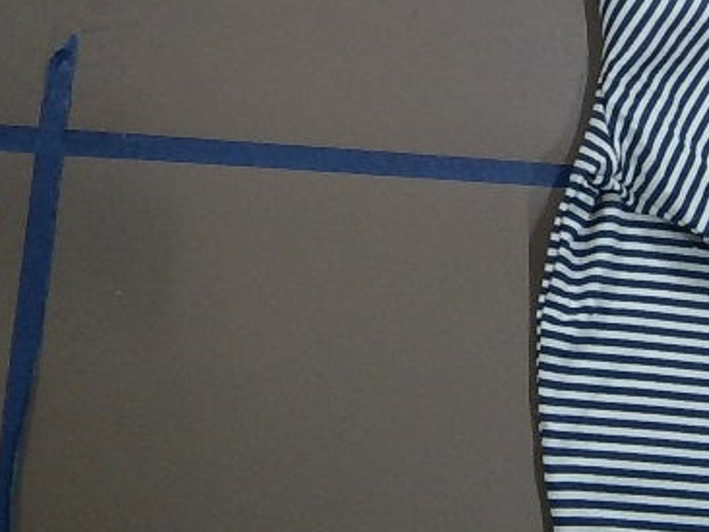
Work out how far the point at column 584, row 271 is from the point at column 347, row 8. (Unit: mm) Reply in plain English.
The direct distance between the point at column 584, row 271 and the point at column 347, row 8 works out to 111 mm.
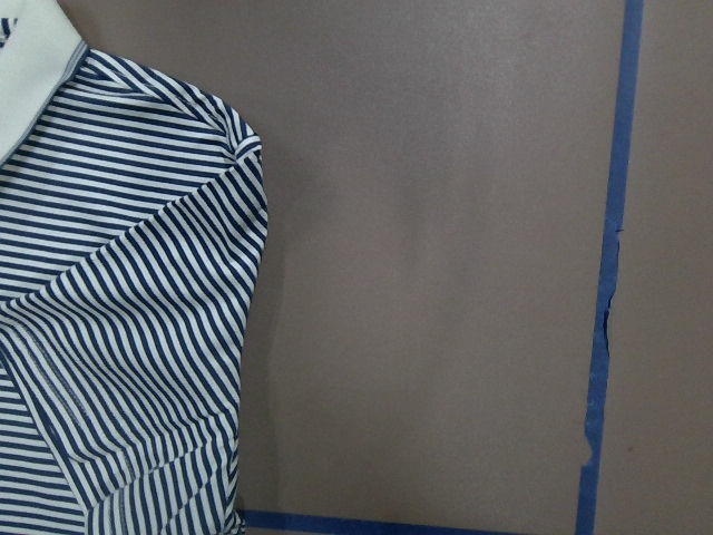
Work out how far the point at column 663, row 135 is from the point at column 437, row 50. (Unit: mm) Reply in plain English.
The direct distance between the point at column 663, row 135 and the point at column 437, row 50 works out to 133 mm.
